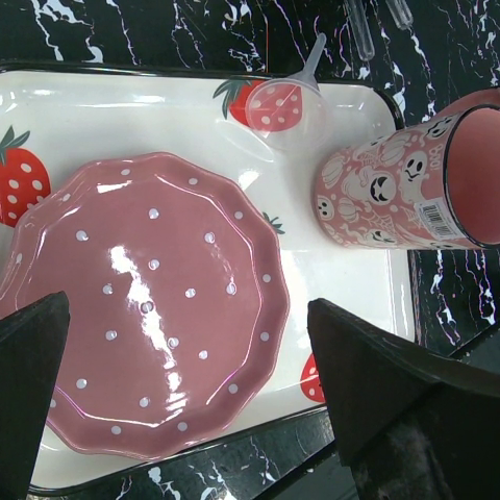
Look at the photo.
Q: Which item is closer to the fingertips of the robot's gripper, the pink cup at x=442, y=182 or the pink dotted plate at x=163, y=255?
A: the pink dotted plate
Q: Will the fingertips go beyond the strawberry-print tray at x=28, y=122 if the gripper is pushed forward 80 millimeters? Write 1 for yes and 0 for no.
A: 0
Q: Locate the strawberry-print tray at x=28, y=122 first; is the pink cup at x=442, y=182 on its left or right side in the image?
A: right
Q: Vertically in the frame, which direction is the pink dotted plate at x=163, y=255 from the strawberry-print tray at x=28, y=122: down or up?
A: down
